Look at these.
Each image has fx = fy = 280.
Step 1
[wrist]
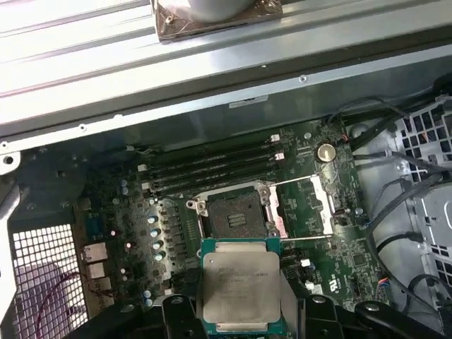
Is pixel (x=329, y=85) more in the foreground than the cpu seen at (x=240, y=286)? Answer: no
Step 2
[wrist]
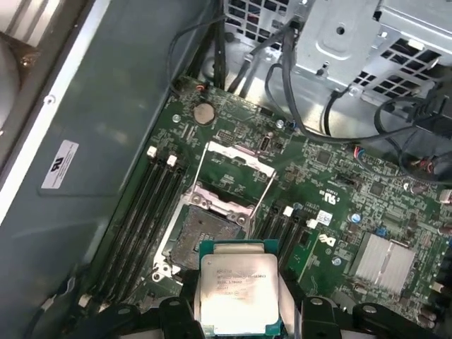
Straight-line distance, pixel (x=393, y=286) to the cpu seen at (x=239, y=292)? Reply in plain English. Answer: ~177 mm
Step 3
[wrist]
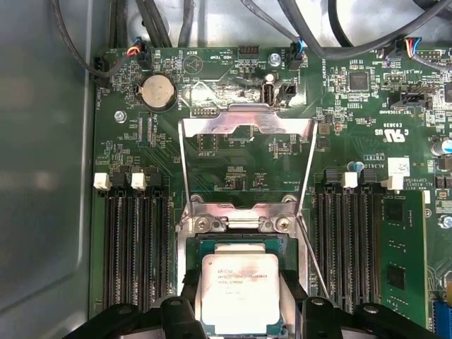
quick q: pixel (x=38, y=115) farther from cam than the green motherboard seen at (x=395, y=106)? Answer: no
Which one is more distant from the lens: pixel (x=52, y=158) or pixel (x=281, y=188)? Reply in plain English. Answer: It would be pixel (x=281, y=188).
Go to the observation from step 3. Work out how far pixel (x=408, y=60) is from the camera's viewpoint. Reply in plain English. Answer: The camera is 171 mm from pixel (x=408, y=60).
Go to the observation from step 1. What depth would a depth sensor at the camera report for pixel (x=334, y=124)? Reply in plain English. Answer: 317 mm or so.
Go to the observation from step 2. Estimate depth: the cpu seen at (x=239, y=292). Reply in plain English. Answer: Estimated at 153 mm.
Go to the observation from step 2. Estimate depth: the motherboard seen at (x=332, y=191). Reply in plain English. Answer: About 267 mm.
